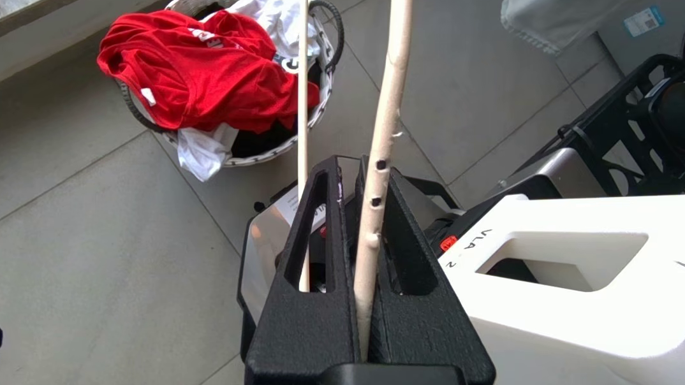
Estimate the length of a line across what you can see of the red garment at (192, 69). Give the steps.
Actual size ~ 32.8 cm
Endpoints: (99, 67), (287, 73)
Apparent size = sqrt((287 - 99)**2 + (73 - 67)**2) = 188 px
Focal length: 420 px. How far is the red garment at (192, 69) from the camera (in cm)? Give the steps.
Depth = focal length * actual size / apparent size = 420 * 32.8 / 188 = 73.3 cm
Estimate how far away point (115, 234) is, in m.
1.02
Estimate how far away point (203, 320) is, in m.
1.06
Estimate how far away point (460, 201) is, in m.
1.27
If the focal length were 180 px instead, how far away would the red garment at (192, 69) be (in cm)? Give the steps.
Depth = focal length * actual size / apparent size = 180 * 32.8 / 188 = 31.4 cm
